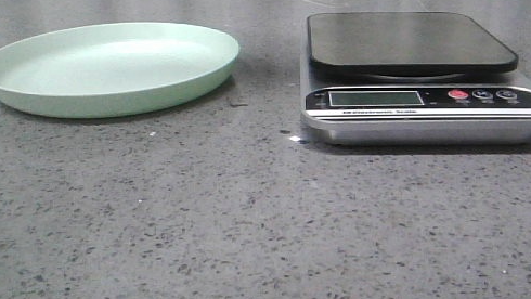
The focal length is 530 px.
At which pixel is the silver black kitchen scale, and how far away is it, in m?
(397, 69), 0.331 m
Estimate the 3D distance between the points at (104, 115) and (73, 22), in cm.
52.8
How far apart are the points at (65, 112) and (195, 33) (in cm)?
17.3
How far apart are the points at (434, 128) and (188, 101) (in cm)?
16.4
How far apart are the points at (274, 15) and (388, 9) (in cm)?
18.2
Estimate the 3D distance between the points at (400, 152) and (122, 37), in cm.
30.5
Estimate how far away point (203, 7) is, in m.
0.837
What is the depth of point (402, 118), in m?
0.299
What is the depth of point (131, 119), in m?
0.339
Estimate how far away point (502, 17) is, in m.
0.776
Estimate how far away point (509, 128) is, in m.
0.289
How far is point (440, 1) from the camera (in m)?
0.817
